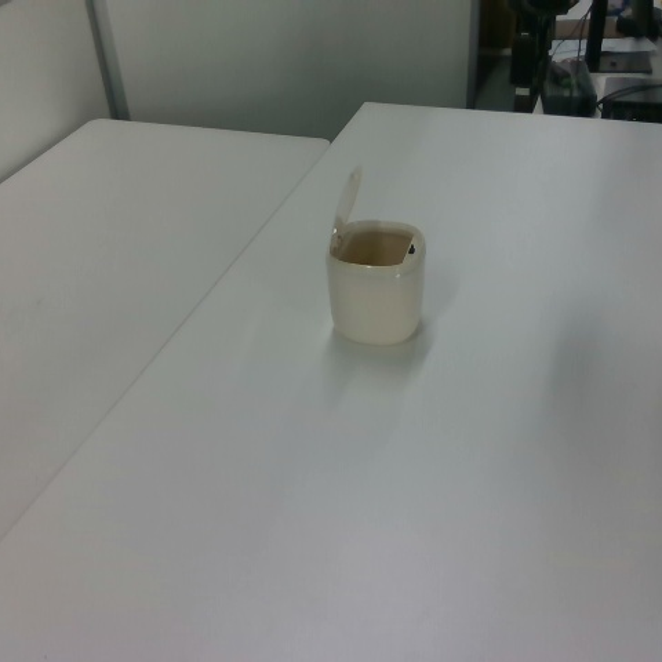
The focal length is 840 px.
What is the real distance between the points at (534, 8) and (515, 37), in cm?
4.0
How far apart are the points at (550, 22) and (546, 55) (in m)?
0.068
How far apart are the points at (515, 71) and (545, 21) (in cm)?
8.1
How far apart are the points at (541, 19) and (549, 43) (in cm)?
8.5
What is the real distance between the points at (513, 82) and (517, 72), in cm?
2.2
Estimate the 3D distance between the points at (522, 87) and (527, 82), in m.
0.025
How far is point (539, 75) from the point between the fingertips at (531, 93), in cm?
4.3
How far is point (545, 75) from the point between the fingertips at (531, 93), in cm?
4.4
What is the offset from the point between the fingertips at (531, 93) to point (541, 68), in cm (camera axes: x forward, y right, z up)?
1.9, 1.7, 3.7
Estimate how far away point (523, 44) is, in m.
0.966
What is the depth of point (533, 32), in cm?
98.1
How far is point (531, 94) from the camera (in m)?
1.020
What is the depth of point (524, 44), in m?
0.965
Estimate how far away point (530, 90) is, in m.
1.018
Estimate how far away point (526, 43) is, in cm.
96.4
